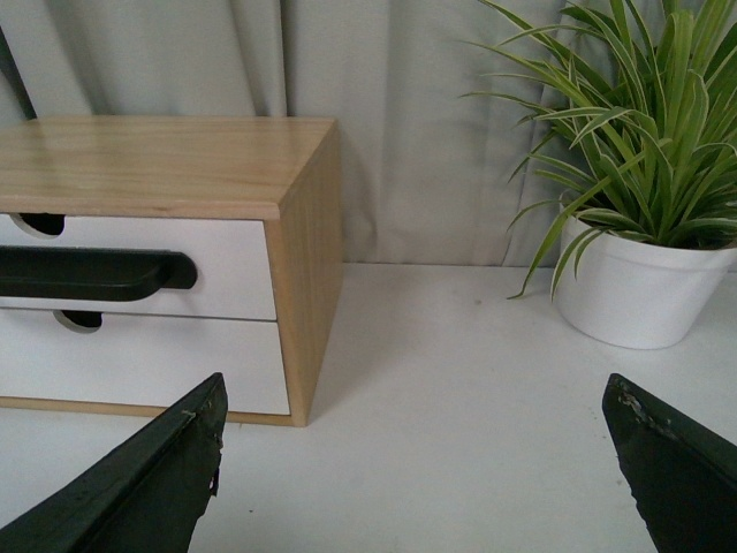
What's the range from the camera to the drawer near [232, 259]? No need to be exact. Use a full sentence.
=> From where the picture was taken, the drawer near [232, 259] is about 31 centimetres away.
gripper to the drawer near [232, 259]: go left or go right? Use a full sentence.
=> To reach the drawer near [232, 259], the hand has to go left.
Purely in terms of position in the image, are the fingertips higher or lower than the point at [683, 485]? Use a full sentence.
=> The fingertips are higher in the image.
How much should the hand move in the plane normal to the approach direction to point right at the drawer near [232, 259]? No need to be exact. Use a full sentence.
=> To line the gripper up with the drawer near [232, 259] in its own frame, it should move 10 centimetres to the left and 7 centimetres down.
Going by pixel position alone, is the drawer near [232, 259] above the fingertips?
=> Yes.
